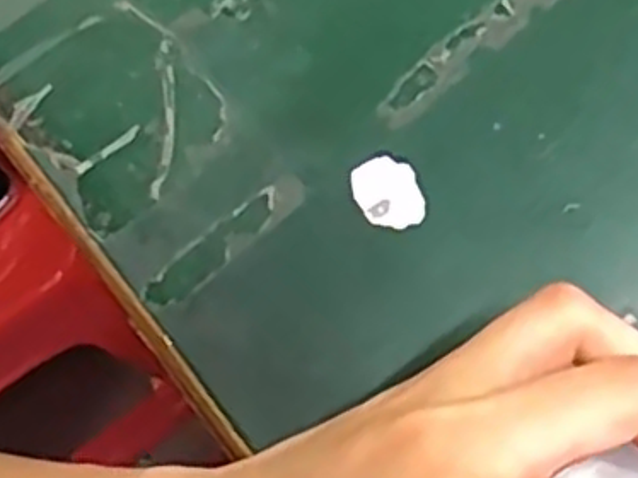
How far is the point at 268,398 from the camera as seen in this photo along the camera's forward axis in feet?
0.864

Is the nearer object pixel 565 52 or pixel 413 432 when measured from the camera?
pixel 413 432

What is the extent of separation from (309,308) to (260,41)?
0.077 metres

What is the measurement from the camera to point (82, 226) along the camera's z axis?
27.6cm

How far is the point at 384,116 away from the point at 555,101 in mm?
48

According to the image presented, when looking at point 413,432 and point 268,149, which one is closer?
point 413,432

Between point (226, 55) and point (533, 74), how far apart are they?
0.087 metres

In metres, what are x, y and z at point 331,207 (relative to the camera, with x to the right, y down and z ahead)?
(0.004, -0.009, 0.274)

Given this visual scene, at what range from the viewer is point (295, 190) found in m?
0.275

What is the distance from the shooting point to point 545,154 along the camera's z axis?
0.903 ft

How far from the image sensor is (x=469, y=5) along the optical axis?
28.5 centimetres

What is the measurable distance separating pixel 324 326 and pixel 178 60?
85 mm

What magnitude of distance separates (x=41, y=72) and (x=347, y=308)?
10.7 centimetres

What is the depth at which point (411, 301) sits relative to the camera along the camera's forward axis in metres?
0.270

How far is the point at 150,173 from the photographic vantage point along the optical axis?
0.909ft

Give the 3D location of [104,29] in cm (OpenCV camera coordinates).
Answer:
(-5.9, -5.8, 28.6)

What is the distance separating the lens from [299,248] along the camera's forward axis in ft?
0.892

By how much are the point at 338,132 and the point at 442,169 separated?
0.101 ft

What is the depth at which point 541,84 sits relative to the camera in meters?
0.280

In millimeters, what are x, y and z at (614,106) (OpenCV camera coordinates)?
(83, -37, 277)
